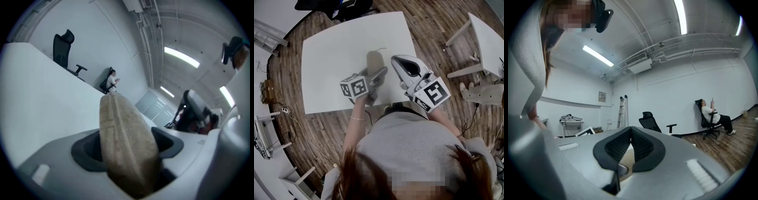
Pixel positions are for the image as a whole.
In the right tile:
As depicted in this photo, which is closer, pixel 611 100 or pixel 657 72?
pixel 657 72

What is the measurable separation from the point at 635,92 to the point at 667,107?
4.722 ft

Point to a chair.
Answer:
[704,122]

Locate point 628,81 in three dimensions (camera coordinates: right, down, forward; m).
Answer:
(-0.217, -0.810, 2.940)

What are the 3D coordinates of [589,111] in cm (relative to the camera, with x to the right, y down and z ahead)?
(-185.2, 58.0, 219.2)

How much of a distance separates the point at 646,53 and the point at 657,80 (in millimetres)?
1114

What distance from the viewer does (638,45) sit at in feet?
5.739

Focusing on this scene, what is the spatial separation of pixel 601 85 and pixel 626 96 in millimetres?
1513

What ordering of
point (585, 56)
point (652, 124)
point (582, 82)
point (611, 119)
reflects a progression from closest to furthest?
point (652, 124) < point (585, 56) < point (582, 82) < point (611, 119)

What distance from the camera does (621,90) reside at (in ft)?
10.003

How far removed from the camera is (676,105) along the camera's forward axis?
5.434 ft

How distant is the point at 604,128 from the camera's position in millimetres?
2593

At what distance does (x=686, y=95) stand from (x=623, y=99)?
2.498m

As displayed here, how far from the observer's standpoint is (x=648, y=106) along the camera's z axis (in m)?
2.177

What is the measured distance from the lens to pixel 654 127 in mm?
1198

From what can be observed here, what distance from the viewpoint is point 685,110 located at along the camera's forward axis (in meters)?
1.467

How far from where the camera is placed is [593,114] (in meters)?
2.330

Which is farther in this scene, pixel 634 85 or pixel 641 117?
pixel 634 85
